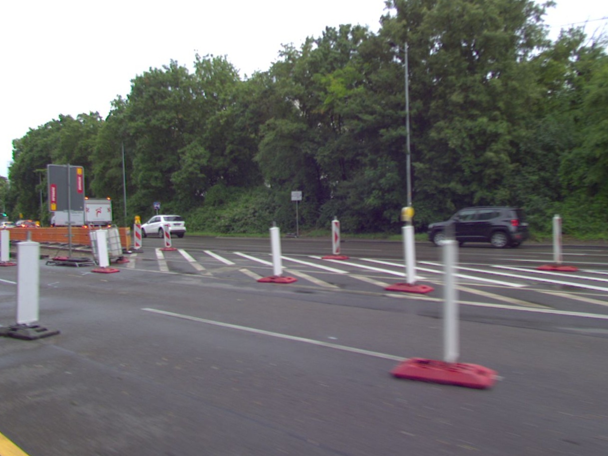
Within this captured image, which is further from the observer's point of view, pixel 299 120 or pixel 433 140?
pixel 299 120

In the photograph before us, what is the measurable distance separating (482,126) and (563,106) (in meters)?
6.70

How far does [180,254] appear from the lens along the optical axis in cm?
2255

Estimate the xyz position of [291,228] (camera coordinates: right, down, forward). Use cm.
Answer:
(-87, 2, 3523)

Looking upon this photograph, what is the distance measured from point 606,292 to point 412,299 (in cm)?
333

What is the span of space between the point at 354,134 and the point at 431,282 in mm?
19600

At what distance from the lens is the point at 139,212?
5731cm

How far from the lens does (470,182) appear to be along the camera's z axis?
25165mm

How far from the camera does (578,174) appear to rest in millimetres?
22834

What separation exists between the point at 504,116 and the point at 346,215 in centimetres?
1109

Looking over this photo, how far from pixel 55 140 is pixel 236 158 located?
39361 millimetres

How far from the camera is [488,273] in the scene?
450 inches

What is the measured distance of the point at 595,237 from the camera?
67.3 feet

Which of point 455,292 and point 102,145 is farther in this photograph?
point 102,145

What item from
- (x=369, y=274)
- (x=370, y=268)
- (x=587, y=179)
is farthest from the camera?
(x=587, y=179)

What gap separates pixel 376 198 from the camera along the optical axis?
2720cm

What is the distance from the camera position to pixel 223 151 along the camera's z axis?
46554mm

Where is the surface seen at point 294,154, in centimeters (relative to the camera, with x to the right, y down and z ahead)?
(-78, -579, 4008)

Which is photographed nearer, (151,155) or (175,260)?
(175,260)

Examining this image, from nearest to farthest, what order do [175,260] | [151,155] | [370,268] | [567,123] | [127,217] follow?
1. [370,268]
2. [175,260]
3. [567,123]
4. [151,155]
5. [127,217]

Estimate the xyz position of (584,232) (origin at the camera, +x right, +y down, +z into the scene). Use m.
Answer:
(12.10, 0.20, 21.28)

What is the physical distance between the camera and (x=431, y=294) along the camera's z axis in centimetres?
932

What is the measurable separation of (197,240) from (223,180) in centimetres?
939
